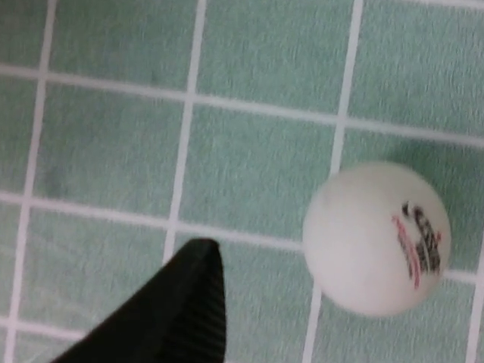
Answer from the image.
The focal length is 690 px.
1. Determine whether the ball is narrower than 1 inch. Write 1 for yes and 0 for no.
0
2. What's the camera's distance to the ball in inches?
6.8 inches
